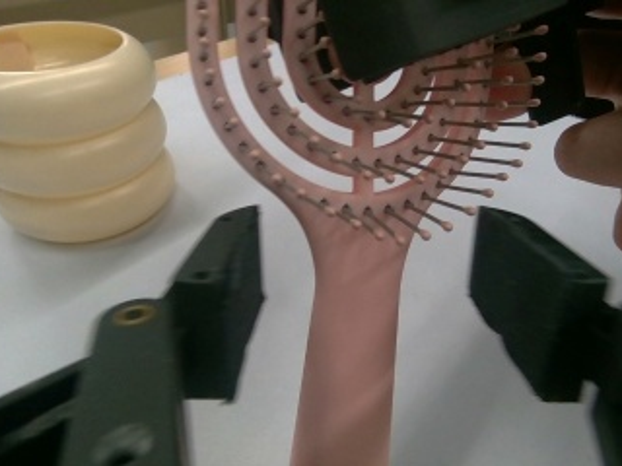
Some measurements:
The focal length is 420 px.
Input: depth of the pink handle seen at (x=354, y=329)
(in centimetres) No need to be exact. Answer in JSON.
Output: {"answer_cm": 11}
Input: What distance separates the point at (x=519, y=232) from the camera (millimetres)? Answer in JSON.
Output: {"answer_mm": 84}
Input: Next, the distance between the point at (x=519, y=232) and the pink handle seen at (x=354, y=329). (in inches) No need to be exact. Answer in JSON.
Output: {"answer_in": 2}
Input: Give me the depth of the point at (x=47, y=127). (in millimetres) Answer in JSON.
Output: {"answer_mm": 200}
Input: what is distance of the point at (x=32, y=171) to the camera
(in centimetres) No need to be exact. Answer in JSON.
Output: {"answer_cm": 21}
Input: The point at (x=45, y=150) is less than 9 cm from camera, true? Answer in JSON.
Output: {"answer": false}
